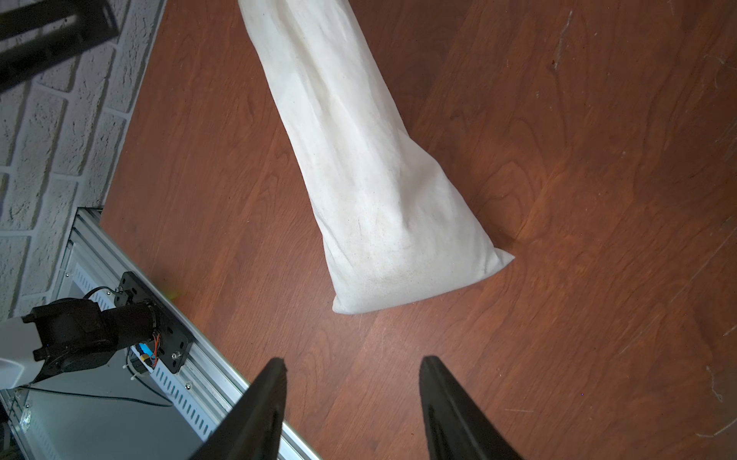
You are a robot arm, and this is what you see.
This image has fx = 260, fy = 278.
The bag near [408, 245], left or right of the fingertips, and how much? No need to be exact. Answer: right: 4 centimetres
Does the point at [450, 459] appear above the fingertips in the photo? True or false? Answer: false
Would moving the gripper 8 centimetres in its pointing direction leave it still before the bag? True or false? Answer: true
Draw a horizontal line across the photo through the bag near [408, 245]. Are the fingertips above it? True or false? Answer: false
